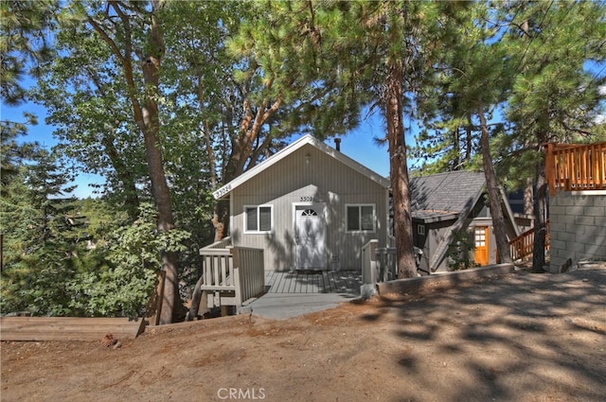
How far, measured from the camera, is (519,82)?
256 inches

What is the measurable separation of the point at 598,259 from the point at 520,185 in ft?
12.4

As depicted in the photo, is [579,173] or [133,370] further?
[579,173]

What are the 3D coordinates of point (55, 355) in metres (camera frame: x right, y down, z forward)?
(-3.62, 2.26, 4.59)

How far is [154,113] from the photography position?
801 centimetres

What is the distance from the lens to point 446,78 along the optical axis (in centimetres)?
671

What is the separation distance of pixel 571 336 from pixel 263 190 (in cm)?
792

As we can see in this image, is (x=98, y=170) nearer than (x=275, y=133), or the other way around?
(x=275, y=133)

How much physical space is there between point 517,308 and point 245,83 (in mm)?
10791

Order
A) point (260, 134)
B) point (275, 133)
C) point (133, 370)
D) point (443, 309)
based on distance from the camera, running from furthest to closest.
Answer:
point (260, 134) → point (275, 133) → point (443, 309) → point (133, 370)

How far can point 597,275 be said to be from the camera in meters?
5.37

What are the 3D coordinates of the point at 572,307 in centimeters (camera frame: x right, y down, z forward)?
(355, 141, 414)

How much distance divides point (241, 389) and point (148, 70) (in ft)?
25.9

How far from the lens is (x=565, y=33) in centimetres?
650

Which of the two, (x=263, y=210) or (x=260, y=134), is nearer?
(x=263, y=210)

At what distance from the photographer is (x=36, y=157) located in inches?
384

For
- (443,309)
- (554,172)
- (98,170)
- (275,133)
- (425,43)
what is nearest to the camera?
(443,309)

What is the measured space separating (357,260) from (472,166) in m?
5.05

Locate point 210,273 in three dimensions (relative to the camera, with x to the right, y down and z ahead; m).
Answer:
(-1.88, 1.49, 6.41)

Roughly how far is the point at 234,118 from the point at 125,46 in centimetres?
654

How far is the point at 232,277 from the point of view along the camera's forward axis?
20.5ft

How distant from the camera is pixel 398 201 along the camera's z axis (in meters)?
6.66

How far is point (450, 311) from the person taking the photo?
4477 millimetres
